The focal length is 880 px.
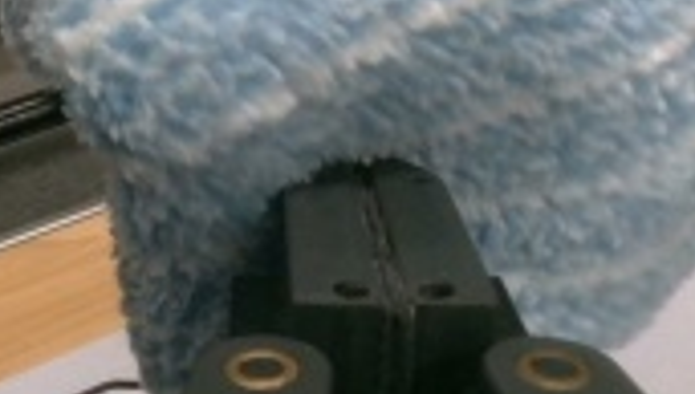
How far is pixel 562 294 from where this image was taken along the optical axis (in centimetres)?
11.7

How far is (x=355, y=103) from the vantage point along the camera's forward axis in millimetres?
99

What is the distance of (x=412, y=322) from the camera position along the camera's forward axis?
78 millimetres

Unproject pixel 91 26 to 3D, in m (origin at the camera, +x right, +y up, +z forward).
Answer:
(-0.029, 0.019, 0.095)

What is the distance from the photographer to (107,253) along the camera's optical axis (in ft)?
1.476

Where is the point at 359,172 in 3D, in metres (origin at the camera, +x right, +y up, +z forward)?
(0.001, 0.003, 0.102)

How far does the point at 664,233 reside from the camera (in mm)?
124

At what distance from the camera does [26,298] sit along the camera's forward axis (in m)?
0.421

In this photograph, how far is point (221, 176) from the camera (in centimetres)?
9.7

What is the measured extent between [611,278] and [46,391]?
0.301 m

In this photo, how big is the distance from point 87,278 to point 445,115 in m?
0.366

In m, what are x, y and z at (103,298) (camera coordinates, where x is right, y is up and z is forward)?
(-0.120, -0.050, 0.424)

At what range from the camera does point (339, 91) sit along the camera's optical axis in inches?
3.84

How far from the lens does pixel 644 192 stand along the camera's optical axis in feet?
0.392

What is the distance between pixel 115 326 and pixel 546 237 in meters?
0.331
